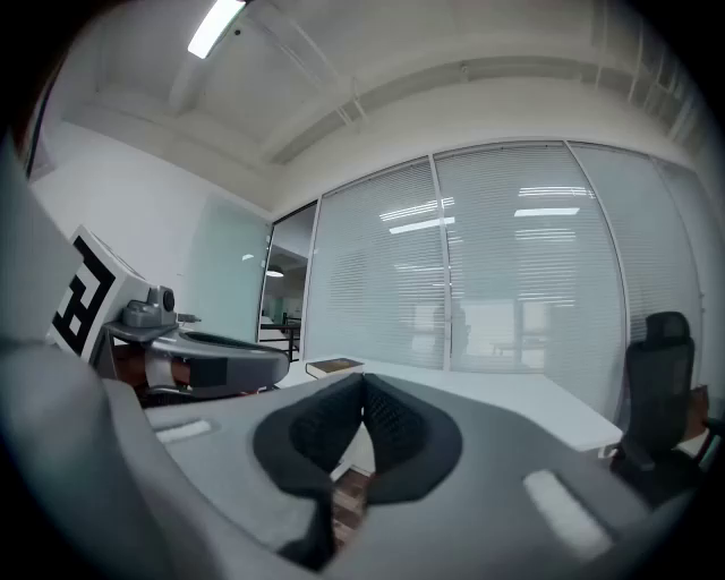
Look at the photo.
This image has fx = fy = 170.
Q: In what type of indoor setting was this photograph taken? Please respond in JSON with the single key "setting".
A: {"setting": "office"}
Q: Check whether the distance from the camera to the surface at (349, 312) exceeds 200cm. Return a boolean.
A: false
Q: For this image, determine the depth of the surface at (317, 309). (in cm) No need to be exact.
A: Approximately 142cm.
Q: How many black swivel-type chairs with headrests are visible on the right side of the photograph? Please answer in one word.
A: One
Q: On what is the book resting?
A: On the white table
